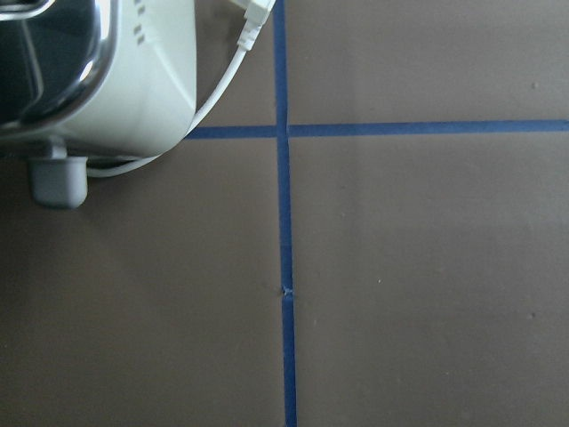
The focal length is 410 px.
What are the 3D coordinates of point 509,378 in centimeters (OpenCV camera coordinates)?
(19.3, 14.0, 35.4)

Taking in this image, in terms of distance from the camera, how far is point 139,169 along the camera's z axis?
1.110 feet

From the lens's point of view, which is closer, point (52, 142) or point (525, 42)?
point (52, 142)

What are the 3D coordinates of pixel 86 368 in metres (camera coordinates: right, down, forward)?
(-0.167, 0.129, 0.348)

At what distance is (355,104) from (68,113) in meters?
0.228

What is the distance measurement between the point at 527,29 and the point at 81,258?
411 millimetres

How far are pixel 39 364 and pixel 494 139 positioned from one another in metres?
0.424

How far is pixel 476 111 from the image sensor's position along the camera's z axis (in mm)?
339

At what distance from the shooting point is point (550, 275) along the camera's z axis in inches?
13.71

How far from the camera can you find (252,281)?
0.345m

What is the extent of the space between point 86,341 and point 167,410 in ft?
0.295

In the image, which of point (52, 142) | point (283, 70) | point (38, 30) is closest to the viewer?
point (38, 30)

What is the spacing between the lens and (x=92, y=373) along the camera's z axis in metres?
0.349

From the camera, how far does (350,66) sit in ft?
1.100

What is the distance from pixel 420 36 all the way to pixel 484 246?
181mm

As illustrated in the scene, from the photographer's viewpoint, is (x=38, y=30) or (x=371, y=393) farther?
(x=371, y=393)

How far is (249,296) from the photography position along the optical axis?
34.6cm

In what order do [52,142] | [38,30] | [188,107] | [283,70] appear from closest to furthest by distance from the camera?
[38,30], [52,142], [188,107], [283,70]

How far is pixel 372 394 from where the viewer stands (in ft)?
1.159

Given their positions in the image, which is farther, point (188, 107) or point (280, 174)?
point (280, 174)

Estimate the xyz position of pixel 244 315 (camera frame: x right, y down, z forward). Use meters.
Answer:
(-0.034, 0.083, 0.347)

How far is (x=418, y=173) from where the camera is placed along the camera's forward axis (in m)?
0.341

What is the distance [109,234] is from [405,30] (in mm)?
293
